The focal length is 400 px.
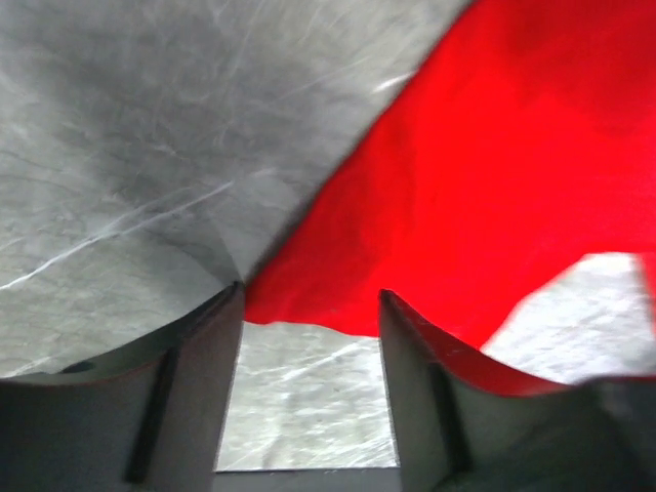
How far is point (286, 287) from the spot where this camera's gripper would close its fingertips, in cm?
1.2

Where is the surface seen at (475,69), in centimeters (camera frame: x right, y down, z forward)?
(4.2, -5.1, 11.4)

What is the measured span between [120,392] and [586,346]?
1.374ft

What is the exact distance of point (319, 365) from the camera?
0.722 feet

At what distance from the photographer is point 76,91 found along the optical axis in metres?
0.09

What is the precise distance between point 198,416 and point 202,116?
75 millimetres

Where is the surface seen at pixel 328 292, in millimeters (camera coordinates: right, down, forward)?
(1, 18, 166)

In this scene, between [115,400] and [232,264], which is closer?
[115,400]

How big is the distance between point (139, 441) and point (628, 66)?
17.2 centimetres

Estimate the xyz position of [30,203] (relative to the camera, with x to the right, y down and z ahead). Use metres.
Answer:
(-0.077, -0.012, 0.103)

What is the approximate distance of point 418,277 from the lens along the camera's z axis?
0.18m

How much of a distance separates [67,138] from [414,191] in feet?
0.34

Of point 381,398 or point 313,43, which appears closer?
point 313,43

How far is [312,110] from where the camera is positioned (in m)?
0.11

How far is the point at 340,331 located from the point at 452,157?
0.321 ft

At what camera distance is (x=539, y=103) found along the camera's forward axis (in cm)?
13.0

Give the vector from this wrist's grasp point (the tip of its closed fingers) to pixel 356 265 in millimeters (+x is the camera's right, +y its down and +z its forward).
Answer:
(18, -11, 9)

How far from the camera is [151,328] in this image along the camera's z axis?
153 millimetres

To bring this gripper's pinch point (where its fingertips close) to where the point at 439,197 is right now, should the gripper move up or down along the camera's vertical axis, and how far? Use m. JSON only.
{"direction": "up", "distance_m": 0.036}

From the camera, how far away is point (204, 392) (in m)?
0.10

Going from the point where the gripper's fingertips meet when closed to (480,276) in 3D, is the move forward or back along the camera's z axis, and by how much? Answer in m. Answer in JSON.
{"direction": "forward", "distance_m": 0.049}

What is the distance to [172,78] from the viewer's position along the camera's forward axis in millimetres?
93

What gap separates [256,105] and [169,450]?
0.272 ft

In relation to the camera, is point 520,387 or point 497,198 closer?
point 520,387

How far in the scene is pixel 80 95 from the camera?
89 millimetres

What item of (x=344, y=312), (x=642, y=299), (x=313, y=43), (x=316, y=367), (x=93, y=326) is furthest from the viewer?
(x=642, y=299)

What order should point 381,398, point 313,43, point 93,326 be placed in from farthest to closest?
point 381,398, point 93,326, point 313,43
